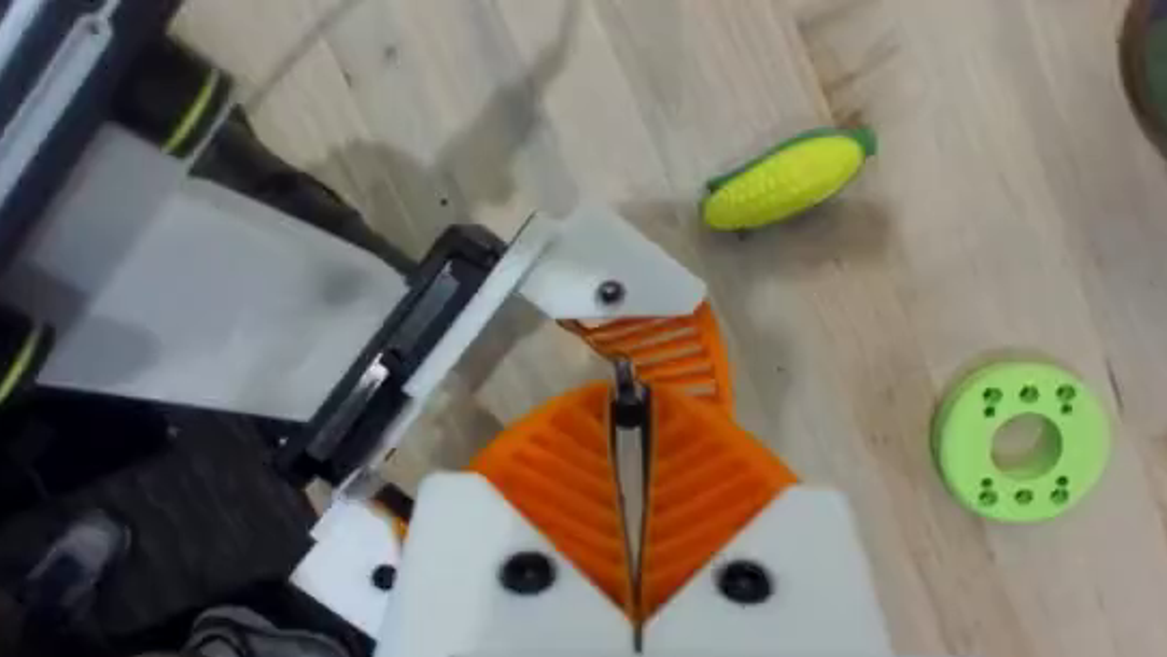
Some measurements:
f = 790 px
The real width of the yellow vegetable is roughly 35 mm.
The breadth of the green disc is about 93 mm.
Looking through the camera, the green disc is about 429 mm away.
